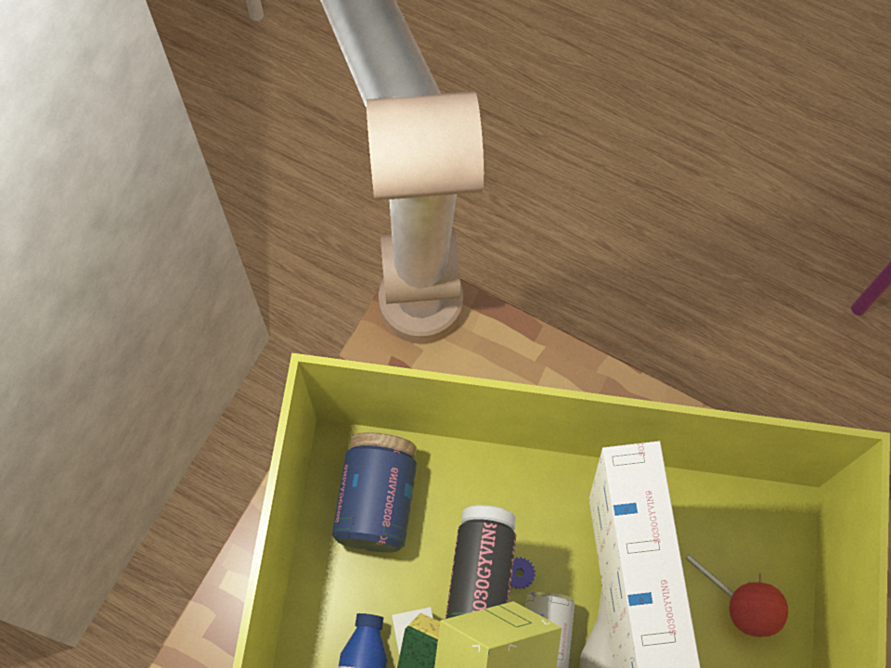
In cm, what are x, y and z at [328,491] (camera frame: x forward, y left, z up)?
(144.1, 13.4, -18.0)

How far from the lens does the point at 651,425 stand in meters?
1.307

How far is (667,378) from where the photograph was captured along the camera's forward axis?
2314mm

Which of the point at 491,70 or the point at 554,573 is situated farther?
the point at 491,70

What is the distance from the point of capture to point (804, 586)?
4.624ft

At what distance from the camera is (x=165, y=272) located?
1.724 m

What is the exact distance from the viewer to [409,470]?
4.550 feet

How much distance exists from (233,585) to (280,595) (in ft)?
0.239

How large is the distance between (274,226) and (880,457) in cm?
142.9

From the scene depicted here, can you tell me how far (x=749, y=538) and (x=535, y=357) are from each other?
0.322 meters

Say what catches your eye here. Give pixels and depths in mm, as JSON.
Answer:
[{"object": "jar", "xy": [376, 493], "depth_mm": 1358}, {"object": "gear", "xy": [526, 575], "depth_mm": 1402}]

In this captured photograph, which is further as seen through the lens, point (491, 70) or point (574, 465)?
point (491, 70)

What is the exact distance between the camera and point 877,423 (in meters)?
2.290

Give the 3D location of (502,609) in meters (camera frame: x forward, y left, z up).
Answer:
(1.206, -0.055, -0.264)

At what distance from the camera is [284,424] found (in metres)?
1.242

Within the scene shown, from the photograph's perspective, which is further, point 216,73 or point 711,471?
point 216,73

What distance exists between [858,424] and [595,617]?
3.534 ft

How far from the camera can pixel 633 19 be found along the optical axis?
2572mm
